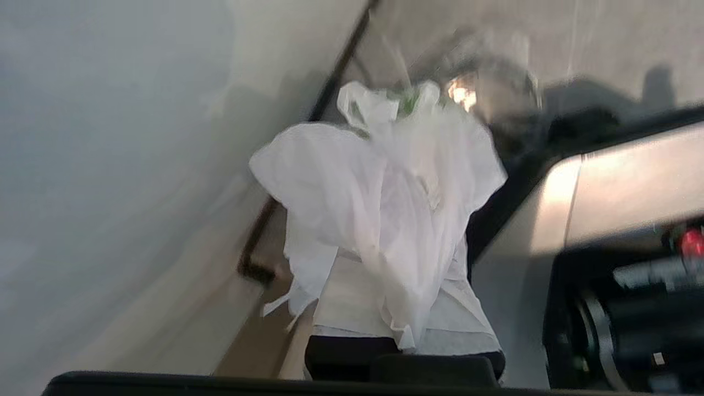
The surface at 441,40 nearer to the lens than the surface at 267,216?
Yep

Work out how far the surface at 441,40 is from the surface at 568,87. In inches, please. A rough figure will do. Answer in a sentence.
I get 9in.

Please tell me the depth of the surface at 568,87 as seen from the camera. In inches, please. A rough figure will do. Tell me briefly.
Looks like 23in.

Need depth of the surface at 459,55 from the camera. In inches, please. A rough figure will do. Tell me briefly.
Maybe 20in.

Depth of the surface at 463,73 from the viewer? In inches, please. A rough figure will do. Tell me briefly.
Approximately 20in.

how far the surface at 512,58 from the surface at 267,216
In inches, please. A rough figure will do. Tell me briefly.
Straight line: 19in.

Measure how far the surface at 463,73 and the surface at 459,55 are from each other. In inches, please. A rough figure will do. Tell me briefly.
Roughly 1in in a straight line.

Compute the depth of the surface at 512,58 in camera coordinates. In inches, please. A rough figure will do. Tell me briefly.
About 21in from the camera.

